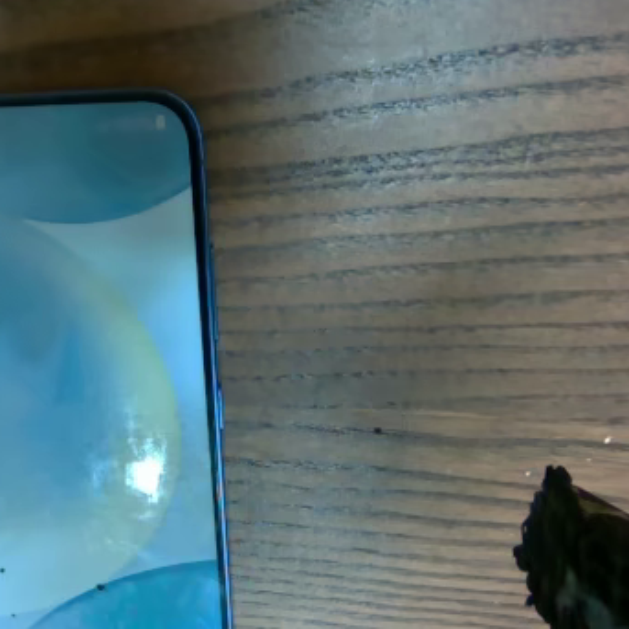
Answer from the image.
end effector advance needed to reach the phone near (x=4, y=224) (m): 0.033
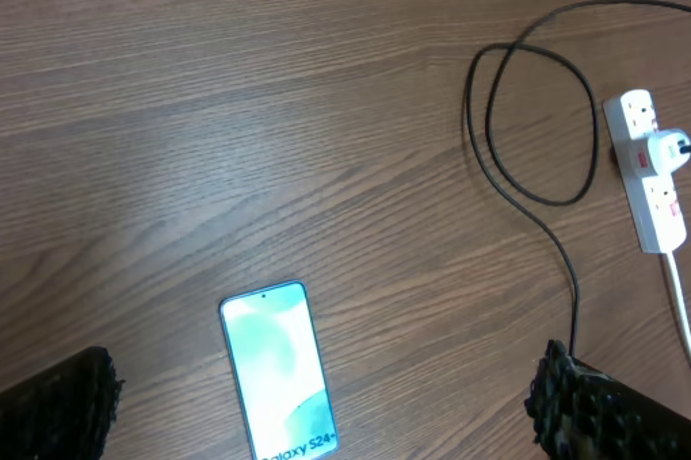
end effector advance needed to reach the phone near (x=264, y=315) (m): 0.231
